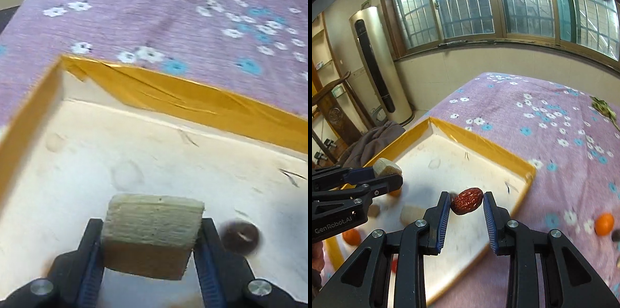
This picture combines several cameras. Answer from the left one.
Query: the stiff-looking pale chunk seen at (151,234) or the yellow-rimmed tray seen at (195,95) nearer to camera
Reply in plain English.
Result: I'd say the stiff-looking pale chunk.
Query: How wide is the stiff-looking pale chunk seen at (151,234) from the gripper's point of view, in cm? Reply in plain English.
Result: I'd put it at 3.1 cm.
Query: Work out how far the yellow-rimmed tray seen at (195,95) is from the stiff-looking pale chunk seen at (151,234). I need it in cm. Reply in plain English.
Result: roughly 14.8 cm
